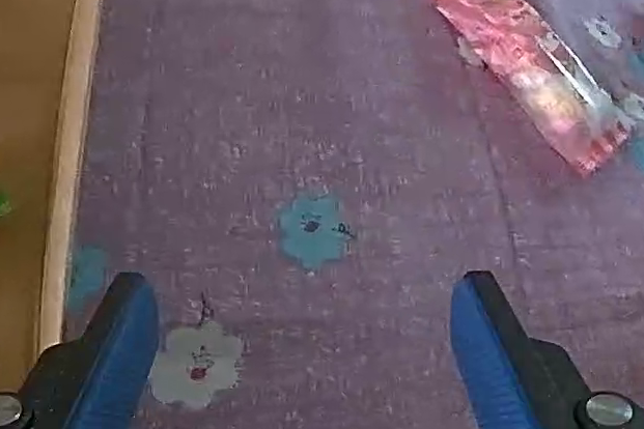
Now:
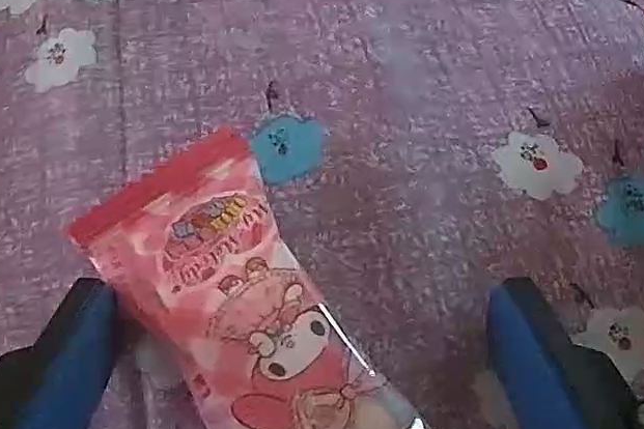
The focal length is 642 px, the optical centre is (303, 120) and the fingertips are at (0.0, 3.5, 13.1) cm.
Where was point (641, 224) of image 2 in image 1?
out of view
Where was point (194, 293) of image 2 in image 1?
[502, 19]
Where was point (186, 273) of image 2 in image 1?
[493, 13]
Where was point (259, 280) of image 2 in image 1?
[528, 18]
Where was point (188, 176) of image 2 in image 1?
out of view
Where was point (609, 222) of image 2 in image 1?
[634, 64]
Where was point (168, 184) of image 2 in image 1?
out of view
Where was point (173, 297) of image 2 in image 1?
[493, 20]
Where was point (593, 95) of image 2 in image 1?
[623, 17]
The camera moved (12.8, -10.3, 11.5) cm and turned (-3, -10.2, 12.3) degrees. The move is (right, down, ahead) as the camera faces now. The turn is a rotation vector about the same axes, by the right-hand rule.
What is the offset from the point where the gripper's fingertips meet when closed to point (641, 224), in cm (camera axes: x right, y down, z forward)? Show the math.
In image 1: out of view, so can't triangulate
Estimated depth ≈ 13.3 cm
Right of the camera ≈ 7.9 cm
Down from the camera ≈ 2.4 cm
From the fingertips = (right, down, depth) - fingertips = (7.9, 2.4, 13.3) - (0.0, 3.5, 13.1) = (7.9, -1.1, 0.2) cm
Between the fingers? no
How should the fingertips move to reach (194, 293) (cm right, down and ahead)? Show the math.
In image 1: (502, 19)
Lens distortion: small
Without the rotation = (502, 19) rotated by (3, 10.2, -12.3) degrees = (605, -81)
Parallax in x = 605 - 194 = 411 px
Pixels from centre = 605 - 303 = 302 px
Depth = (focal length · move right - pixels from centre · move ahead) / parallax = (642 · 12.8 - 302 · 11.5) / 411 = (8217.6 - 3473) / 411 = 4744.6 / 411 = 11.5 cm
Right of the camera = (x - centre x) · depth / focal length = (194 - 303) · 11.5 / 642 = -2.0 cm
Down from the camera = (y - centre y) · depth / focal length = (293 - 120) · 11.5 / 642 = 3.1 cm
From the fingertips = (right, down, depth) - fingertips = (-2.0, 3.1, 11.5) - (0.0, 3.5, 13.1) = (-2.0, -0.4, -1.6) cm
Between the fingers? maybe
